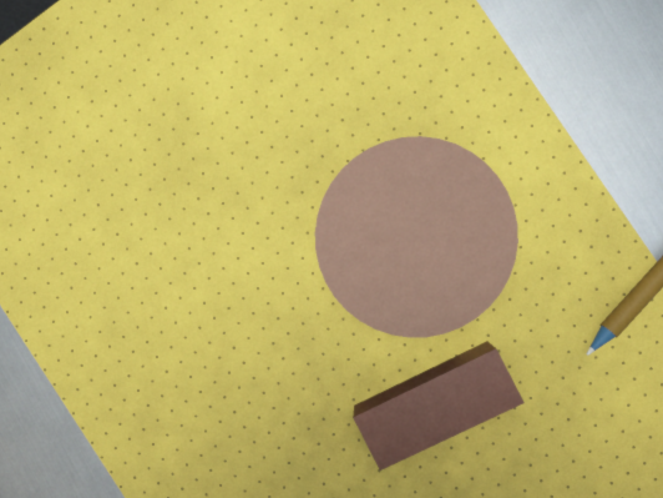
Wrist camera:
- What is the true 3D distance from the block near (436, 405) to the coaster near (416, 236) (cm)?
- My estimate is 8.1 cm.
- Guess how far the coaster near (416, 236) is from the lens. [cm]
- Close to 30.3 cm.
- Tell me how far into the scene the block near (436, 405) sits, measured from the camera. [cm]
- That's 28.5 cm.
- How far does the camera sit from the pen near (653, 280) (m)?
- Somewhere near 0.291 m.
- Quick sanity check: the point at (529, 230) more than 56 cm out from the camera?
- Nope.
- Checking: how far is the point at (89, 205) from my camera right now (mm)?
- It's about 318 mm away.
